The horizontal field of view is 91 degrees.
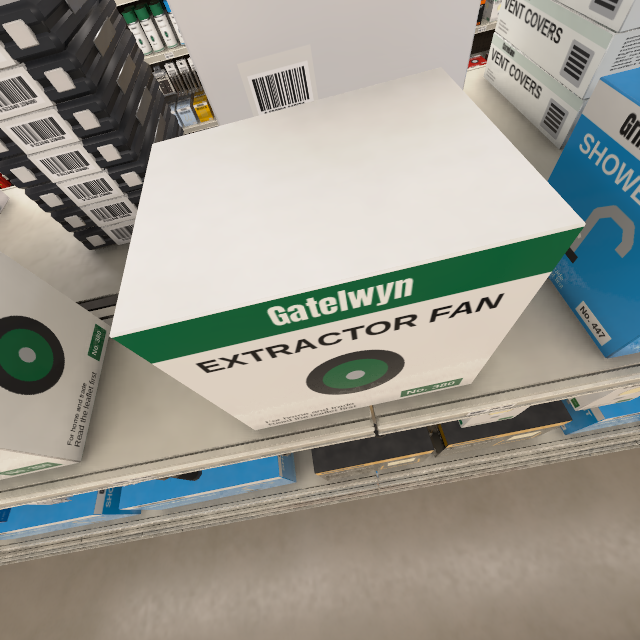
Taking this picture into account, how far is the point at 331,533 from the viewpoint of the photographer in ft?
6.499

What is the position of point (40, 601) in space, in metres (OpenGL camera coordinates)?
(-1.817, -1.830, -2.045)

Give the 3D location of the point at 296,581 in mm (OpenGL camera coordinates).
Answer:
(-141, -1568, -1886)

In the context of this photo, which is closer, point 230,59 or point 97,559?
point 230,59

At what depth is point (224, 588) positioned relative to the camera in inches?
75.78

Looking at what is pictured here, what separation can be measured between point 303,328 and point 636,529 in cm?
264.3

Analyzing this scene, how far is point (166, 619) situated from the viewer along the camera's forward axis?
189.3 cm

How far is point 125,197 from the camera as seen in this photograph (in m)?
0.520

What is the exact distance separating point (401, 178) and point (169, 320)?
164 millimetres

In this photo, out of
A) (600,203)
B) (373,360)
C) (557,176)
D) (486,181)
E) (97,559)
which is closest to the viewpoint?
(486,181)

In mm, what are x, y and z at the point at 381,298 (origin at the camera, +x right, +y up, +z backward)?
(36, 13, -185)

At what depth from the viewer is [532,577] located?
1.730 m

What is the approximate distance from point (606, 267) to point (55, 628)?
3215mm

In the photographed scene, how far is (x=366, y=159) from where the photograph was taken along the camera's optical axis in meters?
0.216

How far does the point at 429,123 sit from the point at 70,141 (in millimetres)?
489

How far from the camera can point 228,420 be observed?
1.268ft

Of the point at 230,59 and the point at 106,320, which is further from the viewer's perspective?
the point at 106,320

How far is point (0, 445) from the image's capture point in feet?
1.005

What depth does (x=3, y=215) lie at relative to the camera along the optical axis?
723 millimetres

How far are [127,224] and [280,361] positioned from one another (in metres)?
0.499

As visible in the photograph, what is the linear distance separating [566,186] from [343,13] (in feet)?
1.035

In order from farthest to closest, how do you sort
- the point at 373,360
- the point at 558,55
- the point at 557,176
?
1. the point at 558,55
2. the point at 557,176
3. the point at 373,360

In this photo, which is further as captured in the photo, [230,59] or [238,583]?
[238,583]
